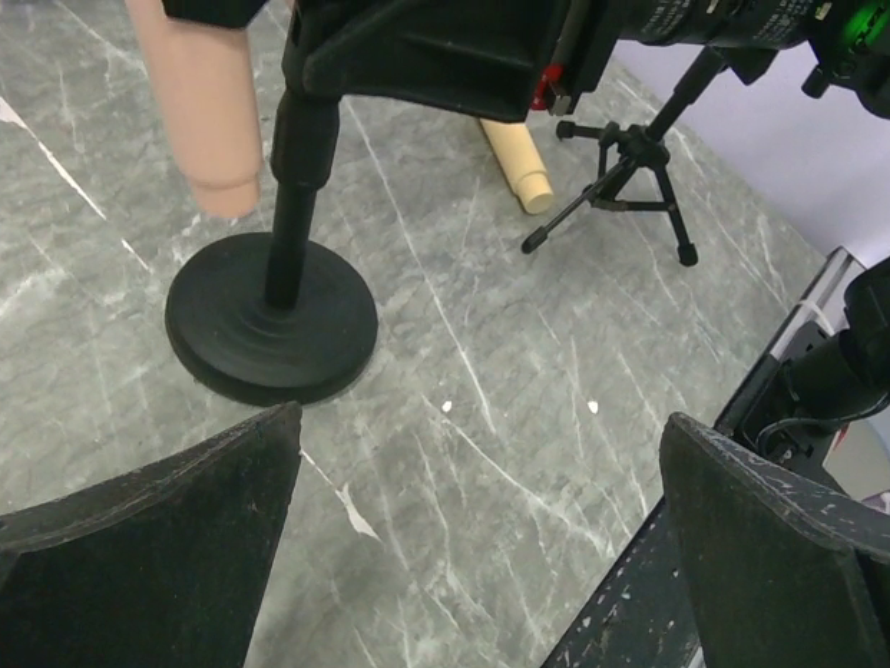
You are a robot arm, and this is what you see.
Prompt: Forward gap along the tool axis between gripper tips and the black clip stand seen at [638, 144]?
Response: 33.8 centimeters

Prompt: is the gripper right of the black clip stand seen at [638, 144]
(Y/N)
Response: N

